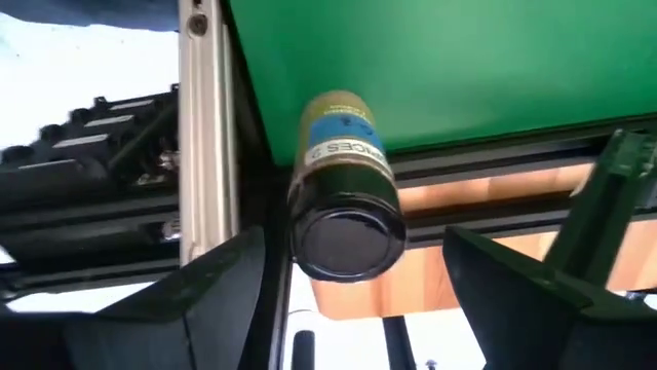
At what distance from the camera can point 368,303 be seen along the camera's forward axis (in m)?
0.293

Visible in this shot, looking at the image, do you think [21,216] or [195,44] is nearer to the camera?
[195,44]

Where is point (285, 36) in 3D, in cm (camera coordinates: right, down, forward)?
(-2.3, -8.1, 18.3)

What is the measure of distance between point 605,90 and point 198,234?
0.245 metres

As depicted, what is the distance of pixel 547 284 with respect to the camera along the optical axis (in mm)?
69

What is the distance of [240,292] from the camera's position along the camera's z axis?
8.0cm

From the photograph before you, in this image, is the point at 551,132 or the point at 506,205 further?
the point at 506,205

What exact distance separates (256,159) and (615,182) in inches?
7.78

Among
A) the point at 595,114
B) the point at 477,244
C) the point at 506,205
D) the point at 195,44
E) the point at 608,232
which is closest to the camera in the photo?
the point at 477,244

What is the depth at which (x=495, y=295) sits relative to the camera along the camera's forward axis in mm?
84

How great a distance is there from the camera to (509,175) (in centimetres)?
22.5

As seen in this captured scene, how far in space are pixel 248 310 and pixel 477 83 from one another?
180 millimetres

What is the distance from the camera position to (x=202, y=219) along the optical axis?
0.156m

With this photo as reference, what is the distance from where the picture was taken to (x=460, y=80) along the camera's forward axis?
19.5 cm

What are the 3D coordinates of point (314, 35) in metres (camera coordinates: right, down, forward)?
(-0.007, -0.081, 0.182)

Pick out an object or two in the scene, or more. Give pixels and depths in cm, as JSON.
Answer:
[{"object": "wooden strip", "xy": [488, 189], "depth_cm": 23.3}, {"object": "spice jar", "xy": [341, 154], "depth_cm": 13.7}]

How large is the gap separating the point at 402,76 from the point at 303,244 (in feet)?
0.407

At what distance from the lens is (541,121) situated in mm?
212
